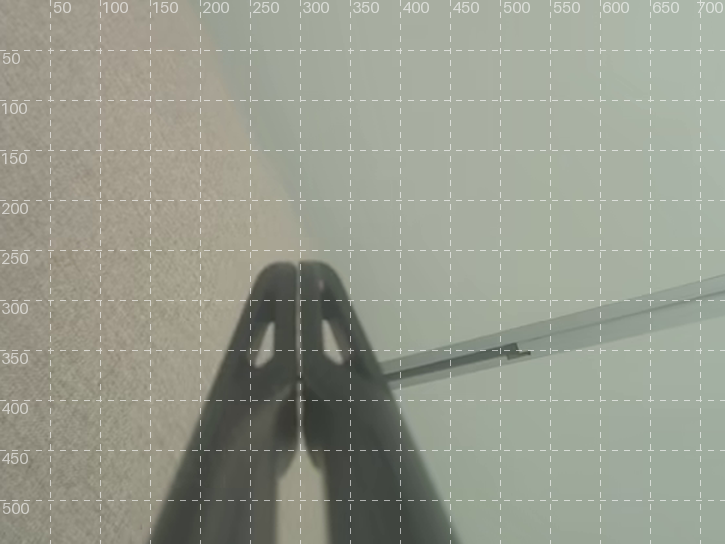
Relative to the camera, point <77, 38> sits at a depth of 250 mm.
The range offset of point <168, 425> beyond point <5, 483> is 71 mm.
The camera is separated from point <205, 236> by 312 mm.
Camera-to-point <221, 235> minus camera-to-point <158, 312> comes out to 67 mm.
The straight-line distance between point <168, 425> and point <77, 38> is 162 mm.
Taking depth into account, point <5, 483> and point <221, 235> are 167 mm apart.
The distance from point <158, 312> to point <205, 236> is 63 mm.
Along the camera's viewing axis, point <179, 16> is 351 mm out.
